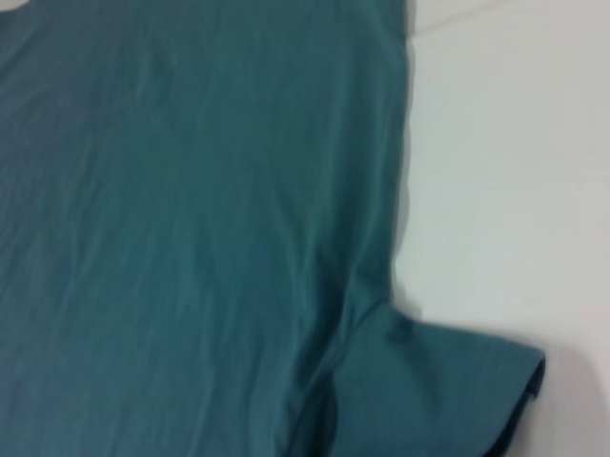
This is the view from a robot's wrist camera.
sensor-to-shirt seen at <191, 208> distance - 37.6 cm
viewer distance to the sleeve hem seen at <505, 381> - 23.2 cm
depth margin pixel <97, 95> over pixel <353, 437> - 25.2 cm
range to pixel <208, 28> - 46.2 cm
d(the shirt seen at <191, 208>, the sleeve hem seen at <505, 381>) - 22.5 cm
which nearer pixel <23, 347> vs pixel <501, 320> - pixel <501, 320>
